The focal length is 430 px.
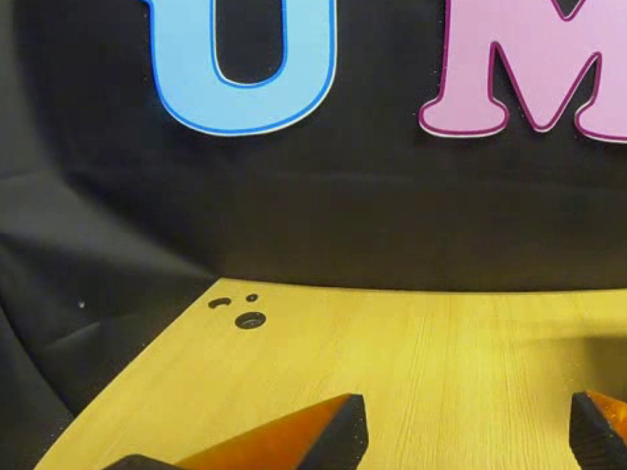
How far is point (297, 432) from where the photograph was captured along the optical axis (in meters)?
0.124

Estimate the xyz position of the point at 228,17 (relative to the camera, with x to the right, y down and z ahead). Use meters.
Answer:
(-0.139, -0.317, 0.493)

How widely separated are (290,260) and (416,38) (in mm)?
421

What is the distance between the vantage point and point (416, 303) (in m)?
0.668

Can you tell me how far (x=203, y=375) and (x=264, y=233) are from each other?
26.2 centimetres

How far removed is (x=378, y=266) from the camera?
2.130ft

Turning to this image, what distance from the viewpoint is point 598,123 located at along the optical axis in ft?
1.392

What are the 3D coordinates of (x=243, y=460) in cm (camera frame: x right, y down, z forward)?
(-2.6, 7.2, 10.5)

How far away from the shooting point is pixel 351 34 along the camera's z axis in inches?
18.37

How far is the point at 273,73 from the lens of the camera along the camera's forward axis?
515 mm

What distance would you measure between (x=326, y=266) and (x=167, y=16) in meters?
0.500

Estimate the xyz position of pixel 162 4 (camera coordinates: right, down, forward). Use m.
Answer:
(-0.254, -0.357, 0.504)

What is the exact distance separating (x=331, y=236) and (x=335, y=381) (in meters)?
0.241

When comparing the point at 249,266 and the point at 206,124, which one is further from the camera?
the point at 249,266

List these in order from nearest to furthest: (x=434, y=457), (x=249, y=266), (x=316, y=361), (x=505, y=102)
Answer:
(x=434, y=457), (x=505, y=102), (x=316, y=361), (x=249, y=266)

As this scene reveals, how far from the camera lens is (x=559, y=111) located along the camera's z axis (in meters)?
0.436

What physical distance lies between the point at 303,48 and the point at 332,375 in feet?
1.559

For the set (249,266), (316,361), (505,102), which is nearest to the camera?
(505,102)

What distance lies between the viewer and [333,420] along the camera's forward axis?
131 mm

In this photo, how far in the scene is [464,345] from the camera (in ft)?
1.781

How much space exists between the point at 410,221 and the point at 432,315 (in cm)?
17.6

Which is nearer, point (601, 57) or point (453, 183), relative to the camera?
point (601, 57)

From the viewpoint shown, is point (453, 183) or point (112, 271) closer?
point (453, 183)
